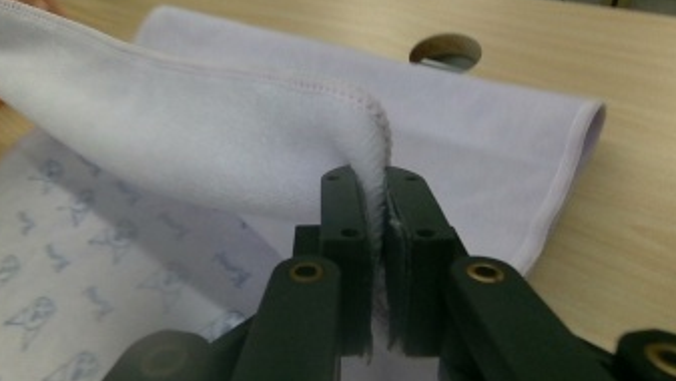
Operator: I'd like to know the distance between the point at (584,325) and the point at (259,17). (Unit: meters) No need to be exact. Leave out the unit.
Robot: 0.35
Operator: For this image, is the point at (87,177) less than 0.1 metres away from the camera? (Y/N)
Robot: N.
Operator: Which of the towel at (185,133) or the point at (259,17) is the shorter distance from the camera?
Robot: towel at (185,133)
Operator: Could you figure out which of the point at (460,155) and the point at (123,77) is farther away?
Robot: point at (460,155)
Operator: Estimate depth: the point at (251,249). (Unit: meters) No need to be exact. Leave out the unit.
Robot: 0.23
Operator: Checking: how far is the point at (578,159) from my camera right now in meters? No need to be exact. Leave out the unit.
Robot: 0.20
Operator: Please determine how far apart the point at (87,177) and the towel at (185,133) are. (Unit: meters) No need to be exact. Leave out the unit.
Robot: 0.17
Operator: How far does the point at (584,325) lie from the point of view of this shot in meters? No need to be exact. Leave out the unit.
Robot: 0.18
